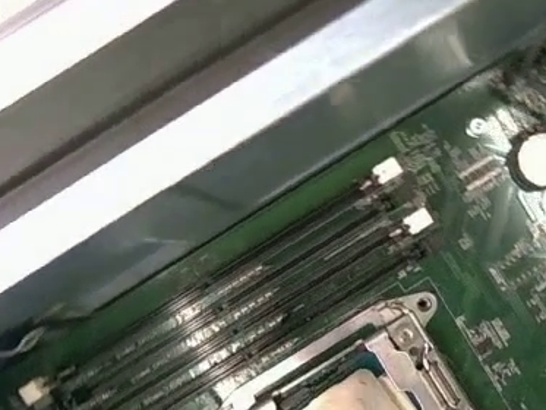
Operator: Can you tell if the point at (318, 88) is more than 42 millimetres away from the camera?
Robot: Yes
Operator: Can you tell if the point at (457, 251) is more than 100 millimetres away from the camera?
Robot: Yes
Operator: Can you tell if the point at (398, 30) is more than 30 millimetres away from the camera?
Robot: Yes
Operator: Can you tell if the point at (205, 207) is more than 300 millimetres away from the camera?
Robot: No
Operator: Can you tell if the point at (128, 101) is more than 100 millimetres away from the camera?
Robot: No
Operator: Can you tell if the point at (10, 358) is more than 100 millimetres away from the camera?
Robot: Yes
